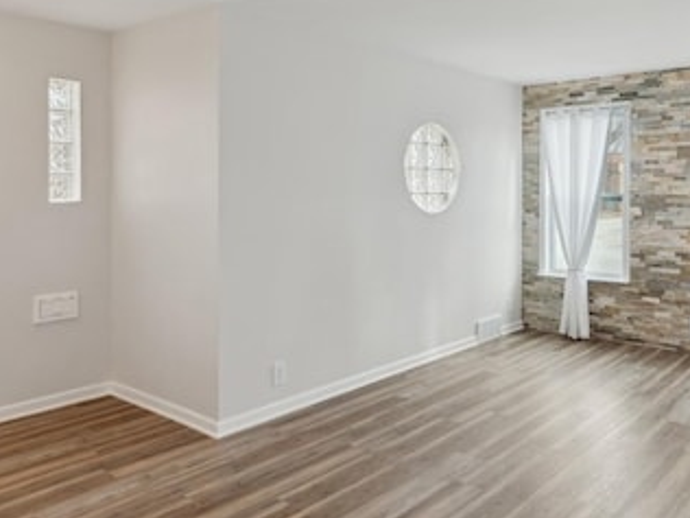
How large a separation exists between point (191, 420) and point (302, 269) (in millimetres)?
1089

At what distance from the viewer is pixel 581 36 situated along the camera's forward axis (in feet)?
13.3

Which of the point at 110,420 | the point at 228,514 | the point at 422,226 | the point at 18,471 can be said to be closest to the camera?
the point at 228,514

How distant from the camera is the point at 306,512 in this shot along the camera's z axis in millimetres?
2989

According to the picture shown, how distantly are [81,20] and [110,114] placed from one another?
2.06ft

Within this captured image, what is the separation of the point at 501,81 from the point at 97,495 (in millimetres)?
4573

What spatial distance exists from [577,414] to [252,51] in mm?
3028

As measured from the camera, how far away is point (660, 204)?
5.20 m

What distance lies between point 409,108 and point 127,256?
228 cm

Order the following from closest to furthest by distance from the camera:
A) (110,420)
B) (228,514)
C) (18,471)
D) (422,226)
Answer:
(228,514) → (18,471) → (110,420) → (422,226)

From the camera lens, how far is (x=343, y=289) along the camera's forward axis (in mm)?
4529

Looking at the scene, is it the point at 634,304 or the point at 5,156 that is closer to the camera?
the point at 5,156

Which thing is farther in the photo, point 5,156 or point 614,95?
point 614,95

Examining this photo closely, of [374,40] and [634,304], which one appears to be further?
[634,304]

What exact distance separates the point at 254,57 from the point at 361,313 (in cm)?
191

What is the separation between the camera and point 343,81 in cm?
440

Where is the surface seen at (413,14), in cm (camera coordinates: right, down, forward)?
(42, -149, 372)

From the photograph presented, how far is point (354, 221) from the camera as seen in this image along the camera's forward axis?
15.0ft

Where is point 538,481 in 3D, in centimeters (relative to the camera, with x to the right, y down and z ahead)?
(96, 109, 314)

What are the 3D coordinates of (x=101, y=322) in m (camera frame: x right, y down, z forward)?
(-1.59, 0.39, 4.69)

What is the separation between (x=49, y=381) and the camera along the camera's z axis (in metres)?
4.51

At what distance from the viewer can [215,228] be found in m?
3.84

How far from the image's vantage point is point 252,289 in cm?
400
